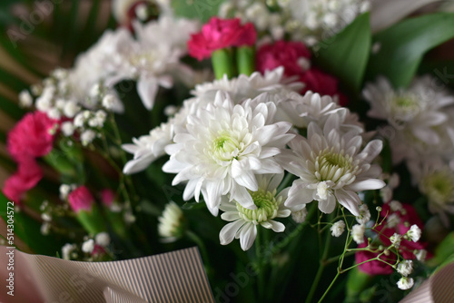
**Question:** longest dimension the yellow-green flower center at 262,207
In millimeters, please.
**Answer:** Best guess, 23mm.

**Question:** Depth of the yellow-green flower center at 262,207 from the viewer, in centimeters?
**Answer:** Its depth is about 31.1cm.

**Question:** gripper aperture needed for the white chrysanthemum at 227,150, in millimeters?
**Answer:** Somewhere near 63mm.

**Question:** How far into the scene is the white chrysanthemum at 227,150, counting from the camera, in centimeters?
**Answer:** 30.9cm or so.

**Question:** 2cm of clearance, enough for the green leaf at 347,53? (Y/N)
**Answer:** N

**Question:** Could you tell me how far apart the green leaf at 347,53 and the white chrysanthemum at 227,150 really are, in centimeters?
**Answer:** About 15.9cm.

